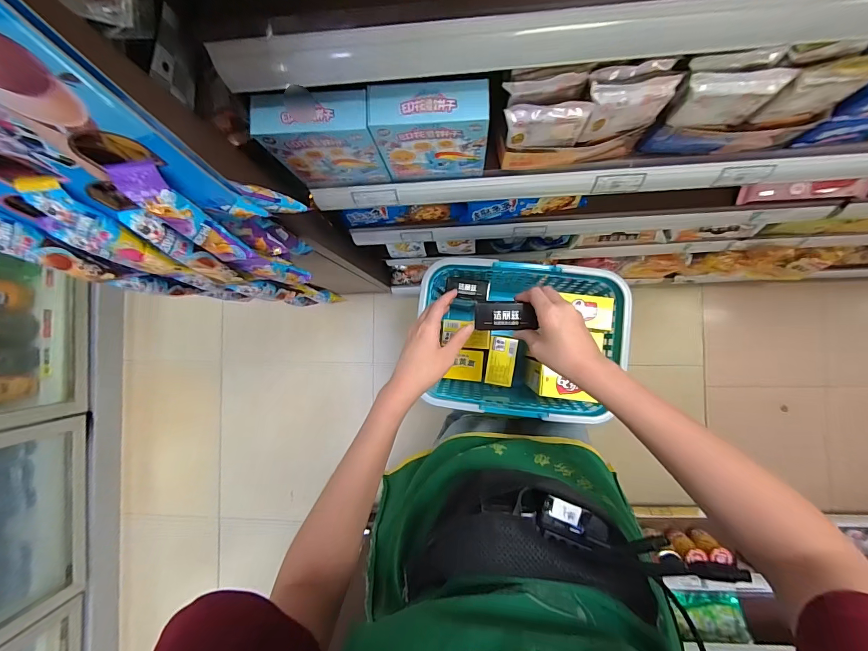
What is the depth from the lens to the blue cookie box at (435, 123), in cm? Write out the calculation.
Edges: (367, 126), (489, 126)
Real span across the line of sight ≈ 14.0 cm
Span in pixels = 489 - 367 = 122 px
Focal length ≈ 380 px
Depth = focal length · real span / span in pixels = 380 · 14.0 / 122 = 43.6 cm
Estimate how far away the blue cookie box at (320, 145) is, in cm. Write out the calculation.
Edges: (250, 135), (371, 135)
Real span across the line of sight ≈ 14.2 cm
Span in pixels = 371 - 250 = 121 px
Depth = focal length · real span / span in pixels = 380 · 14.2 / 121 = 44.6 cm
